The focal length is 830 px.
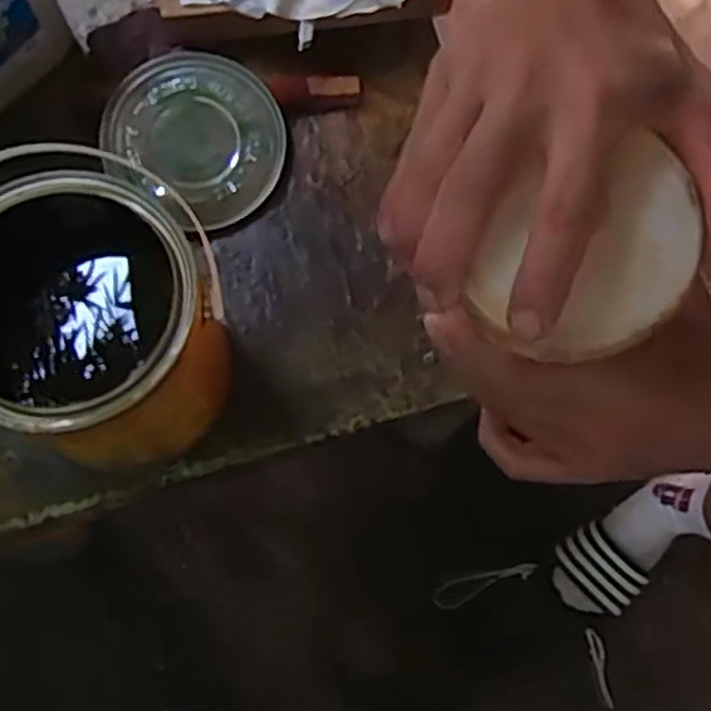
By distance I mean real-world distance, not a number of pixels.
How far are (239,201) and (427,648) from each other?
28.25 inches

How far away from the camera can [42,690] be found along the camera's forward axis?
1.156m

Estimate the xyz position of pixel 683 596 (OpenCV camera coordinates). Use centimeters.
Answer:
(46.3, 33.8, 119.3)

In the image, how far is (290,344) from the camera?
708 mm

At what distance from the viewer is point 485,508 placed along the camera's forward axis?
1.173m

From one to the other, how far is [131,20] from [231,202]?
0.213 m

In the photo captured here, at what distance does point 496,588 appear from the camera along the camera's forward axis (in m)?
1.166

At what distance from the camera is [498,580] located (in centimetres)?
116.9

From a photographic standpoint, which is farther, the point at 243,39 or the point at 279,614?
the point at 279,614

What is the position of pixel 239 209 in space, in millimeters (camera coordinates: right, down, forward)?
(-102, -129, 728)

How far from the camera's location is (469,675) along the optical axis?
1.160 m

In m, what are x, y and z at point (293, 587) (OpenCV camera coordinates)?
(-0.086, 0.319, 1.169)

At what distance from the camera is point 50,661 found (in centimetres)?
116.0

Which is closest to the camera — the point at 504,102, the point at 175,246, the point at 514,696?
the point at 504,102

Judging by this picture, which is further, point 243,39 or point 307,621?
point 307,621

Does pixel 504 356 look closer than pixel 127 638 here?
Yes

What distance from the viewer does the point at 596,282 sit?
0.988 ft

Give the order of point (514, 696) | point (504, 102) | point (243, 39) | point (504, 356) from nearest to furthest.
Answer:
point (504, 102) < point (504, 356) < point (243, 39) < point (514, 696)

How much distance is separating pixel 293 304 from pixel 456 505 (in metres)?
0.557

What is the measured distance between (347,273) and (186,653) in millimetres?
691

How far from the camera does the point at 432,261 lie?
0.960ft

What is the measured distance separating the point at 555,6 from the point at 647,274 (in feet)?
0.340

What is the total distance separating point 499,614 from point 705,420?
2.821 feet
